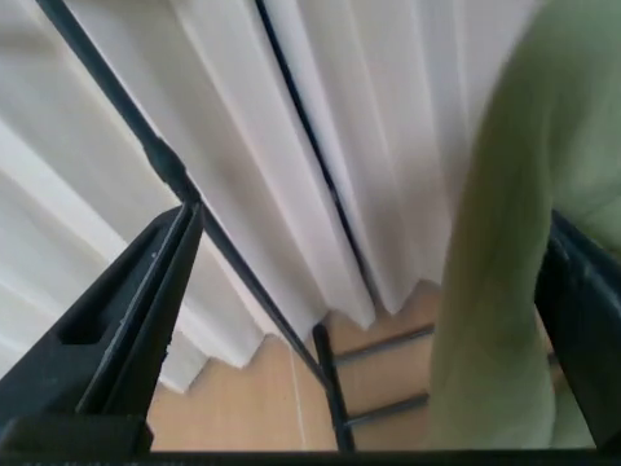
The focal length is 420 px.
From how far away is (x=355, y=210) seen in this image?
2.865 feet

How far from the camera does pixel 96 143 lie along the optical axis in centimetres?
68.3

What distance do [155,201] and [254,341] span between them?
1.841 feet

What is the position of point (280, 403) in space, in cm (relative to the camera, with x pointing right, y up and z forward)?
(-8.4, -46.2, 114.9)

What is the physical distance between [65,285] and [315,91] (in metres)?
0.647

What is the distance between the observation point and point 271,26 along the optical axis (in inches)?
23.85

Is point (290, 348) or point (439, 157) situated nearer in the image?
point (439, 157)

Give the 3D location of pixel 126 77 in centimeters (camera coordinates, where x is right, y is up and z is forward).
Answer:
(-24.8, 21.0, 57.2)

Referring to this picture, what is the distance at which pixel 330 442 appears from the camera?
105.4 centimetres

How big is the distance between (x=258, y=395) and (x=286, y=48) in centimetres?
91.9

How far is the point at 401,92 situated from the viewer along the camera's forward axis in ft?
2.348

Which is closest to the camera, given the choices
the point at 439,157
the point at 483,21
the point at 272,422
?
the point at 483,21

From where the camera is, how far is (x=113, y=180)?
73.3cm

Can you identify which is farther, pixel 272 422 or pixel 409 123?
pixel 272 422

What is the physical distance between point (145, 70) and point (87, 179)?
0.227m

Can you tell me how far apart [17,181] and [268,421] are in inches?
32.04

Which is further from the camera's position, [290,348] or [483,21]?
[290,348]

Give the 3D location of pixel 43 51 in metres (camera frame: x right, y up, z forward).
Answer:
(-0.361, 0.246, 0.575)

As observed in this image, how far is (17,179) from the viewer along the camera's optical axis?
704 mm

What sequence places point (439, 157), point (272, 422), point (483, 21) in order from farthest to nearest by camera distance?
point (272, 422) > point (439, 157) > point (483, 21)

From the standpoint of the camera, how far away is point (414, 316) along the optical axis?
117.2 cm

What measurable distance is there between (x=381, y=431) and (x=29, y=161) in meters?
0.931

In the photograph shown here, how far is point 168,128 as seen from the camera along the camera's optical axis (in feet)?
2.121
